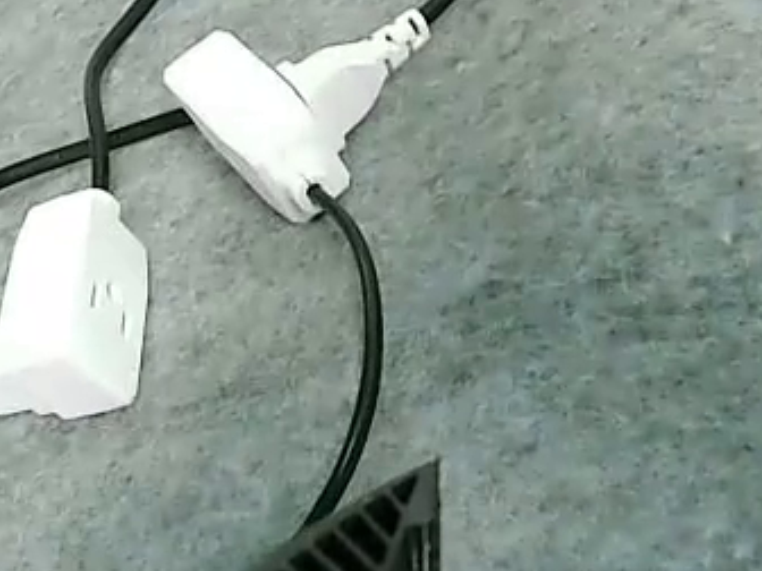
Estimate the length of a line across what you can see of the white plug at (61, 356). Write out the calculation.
Physical size ≈ 3.4 cm
Edges: (0, 310), (125, 404)
Apparent size = √((125 − 0)² + (404 − 310)²) = 156 px
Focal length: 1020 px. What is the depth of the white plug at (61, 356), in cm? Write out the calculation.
Depth = focal length × physical size / apparent size = 1020 × 3.4 / 156 = 22.2 cm
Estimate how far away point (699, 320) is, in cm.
19.3
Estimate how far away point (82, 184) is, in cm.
28.7
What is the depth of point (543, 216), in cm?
22.0
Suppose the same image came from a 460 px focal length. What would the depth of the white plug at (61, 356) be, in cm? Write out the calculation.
Depth = focal length × physical size / apparent size = 460 × 3.4 / 156 = 10.0 cm
